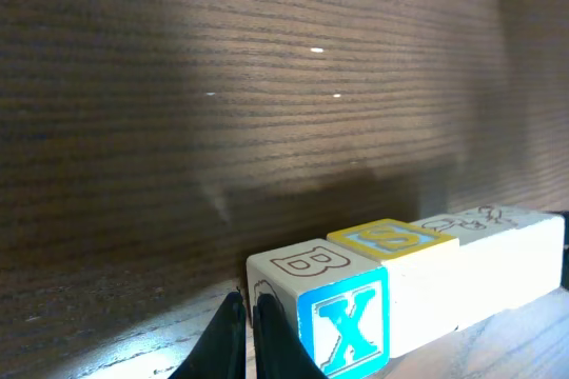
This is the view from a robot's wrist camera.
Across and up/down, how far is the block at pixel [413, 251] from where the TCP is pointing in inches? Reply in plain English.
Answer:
The planar move that aligns the end effector with the block at pixel [413, 251] is 1.9 inches to the right and 0.5 inches up.
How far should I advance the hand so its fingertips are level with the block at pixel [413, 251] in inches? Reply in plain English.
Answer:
To be level with the block at pixel [413, 251], the gripper must still advance 0.4 inches.
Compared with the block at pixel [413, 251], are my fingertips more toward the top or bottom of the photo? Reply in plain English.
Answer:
The fingertips are closer to the bottom edge than the block at pixel [413, 251].
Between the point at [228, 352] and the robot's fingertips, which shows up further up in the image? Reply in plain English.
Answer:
In the image, the robot's fingertips appear further up.
